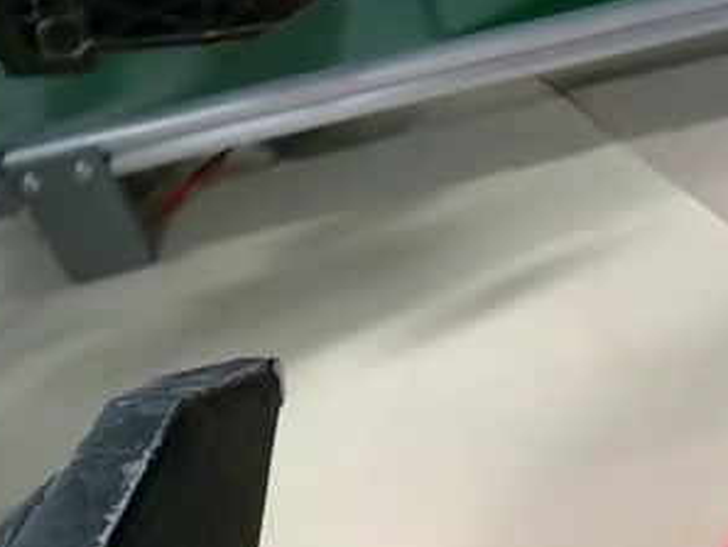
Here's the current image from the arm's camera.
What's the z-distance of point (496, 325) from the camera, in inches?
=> Roughly 15.6in.
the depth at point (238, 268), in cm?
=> I'd say 46.9cm.
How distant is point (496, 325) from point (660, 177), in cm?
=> Looks like 11.8cm.
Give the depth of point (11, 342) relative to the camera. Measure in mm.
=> 466mm, roughly.
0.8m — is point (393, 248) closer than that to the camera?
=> Yes
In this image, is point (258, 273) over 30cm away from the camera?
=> Yes
